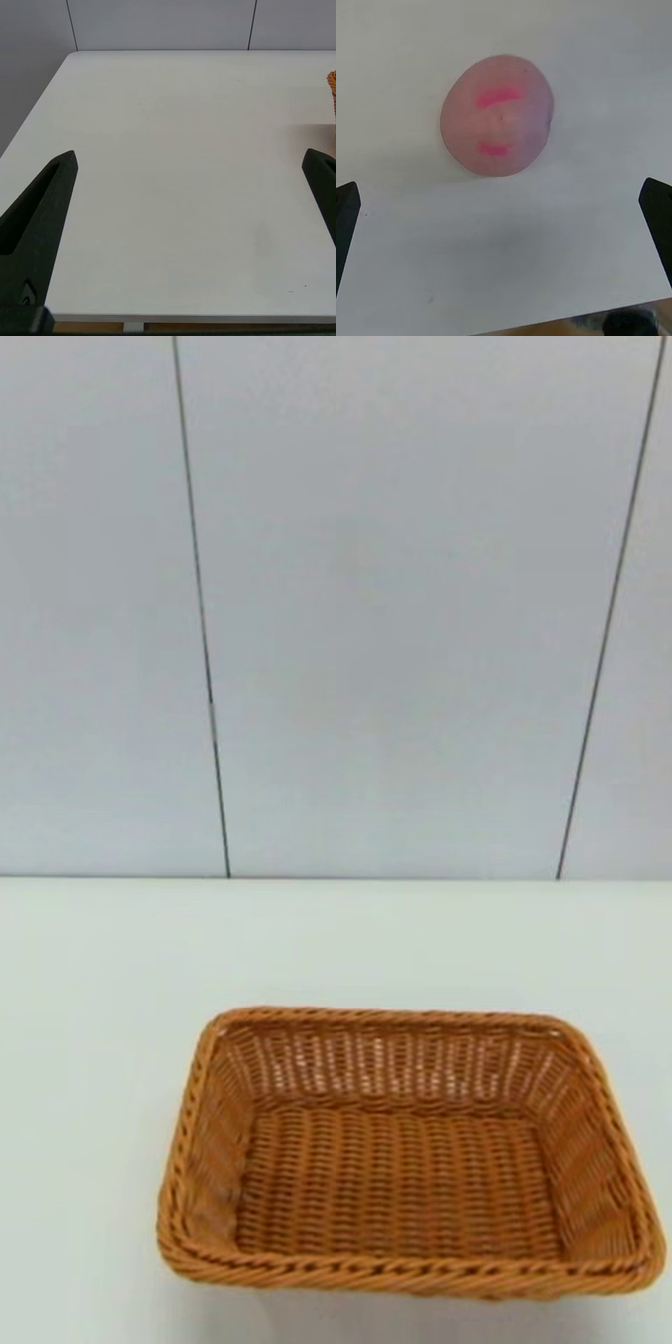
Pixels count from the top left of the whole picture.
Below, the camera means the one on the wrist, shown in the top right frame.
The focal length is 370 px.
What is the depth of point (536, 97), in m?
0.210
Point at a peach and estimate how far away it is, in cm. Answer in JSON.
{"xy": [497, 116], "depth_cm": 19.2}
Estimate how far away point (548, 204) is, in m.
0.251
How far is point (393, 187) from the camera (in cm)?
23.9
